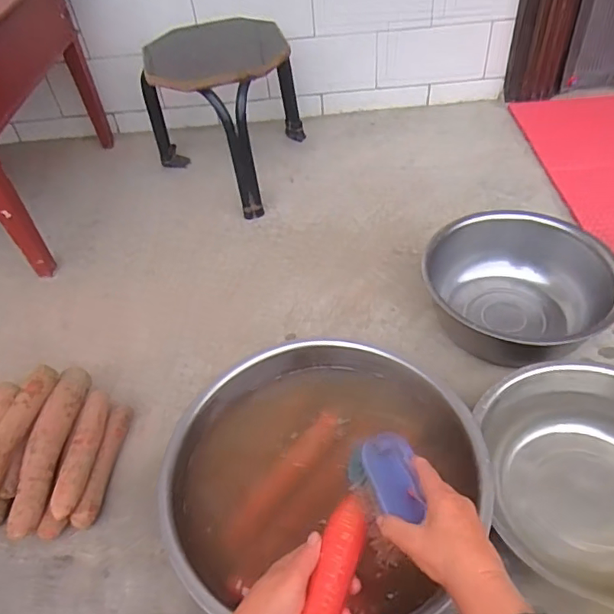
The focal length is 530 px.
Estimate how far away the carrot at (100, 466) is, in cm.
76.5
